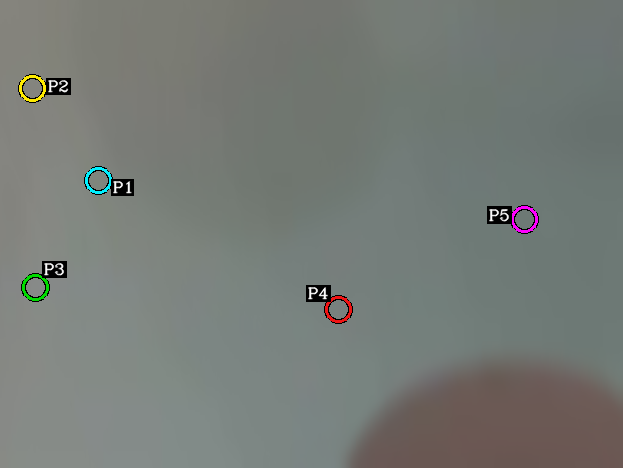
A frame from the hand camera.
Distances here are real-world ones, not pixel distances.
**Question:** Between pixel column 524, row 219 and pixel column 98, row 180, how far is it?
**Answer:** 3.3 inches

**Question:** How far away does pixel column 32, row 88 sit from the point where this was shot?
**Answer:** 9.8 inches

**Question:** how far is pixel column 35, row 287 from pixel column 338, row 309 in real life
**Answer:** 2.4 inches

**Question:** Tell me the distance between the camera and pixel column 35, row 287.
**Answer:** 9.8 inches

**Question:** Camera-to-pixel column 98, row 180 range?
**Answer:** 9.8 inches

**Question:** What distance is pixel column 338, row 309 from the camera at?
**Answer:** 9.6 inches

